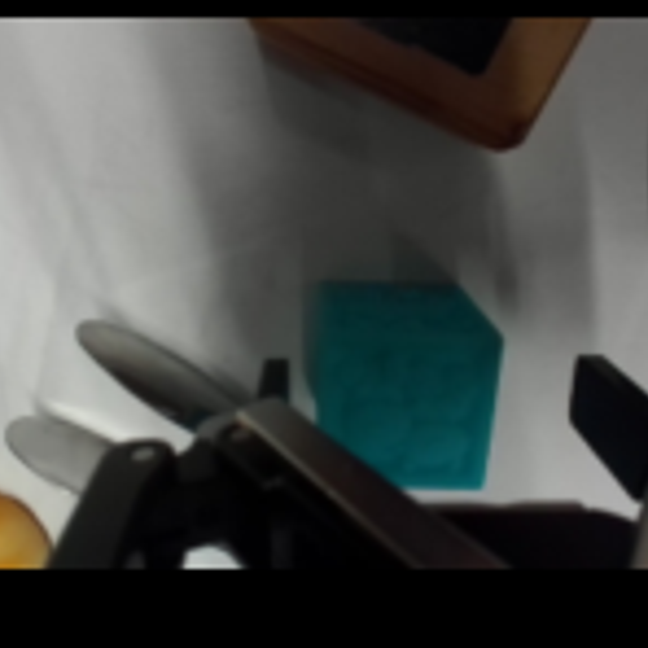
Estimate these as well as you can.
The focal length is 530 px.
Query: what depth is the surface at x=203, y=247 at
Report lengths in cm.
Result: 20.1 centimetres
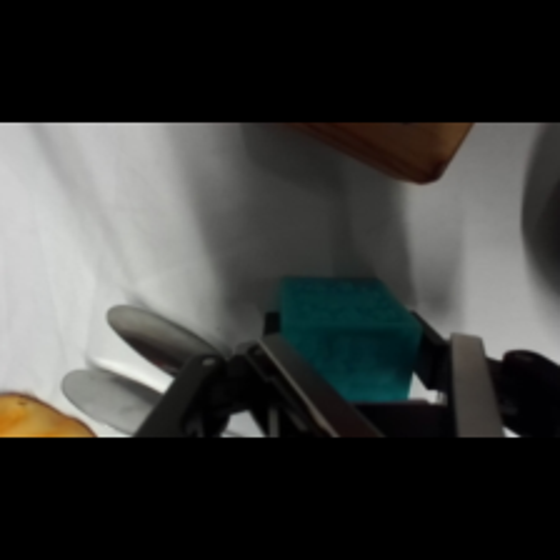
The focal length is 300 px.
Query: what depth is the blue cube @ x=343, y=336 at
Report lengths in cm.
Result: 11.9 centimetres
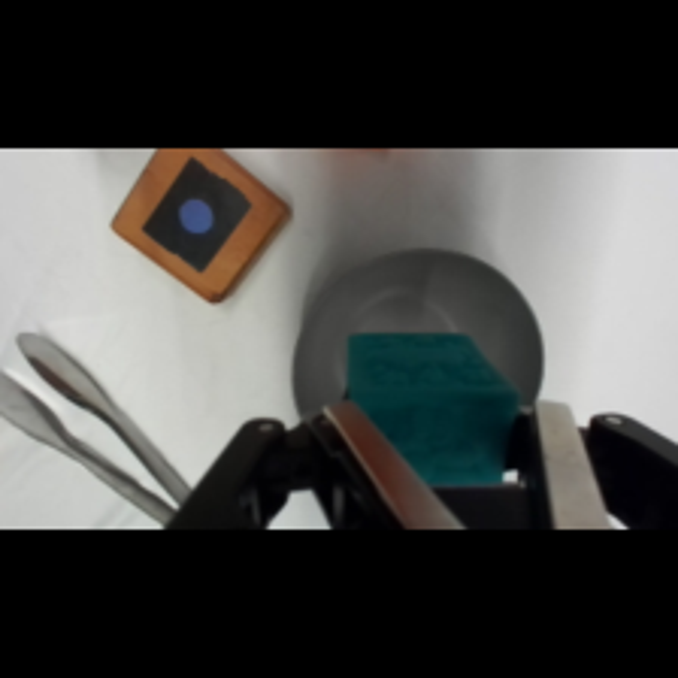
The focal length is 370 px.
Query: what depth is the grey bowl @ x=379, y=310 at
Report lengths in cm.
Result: 29.9 centimetres
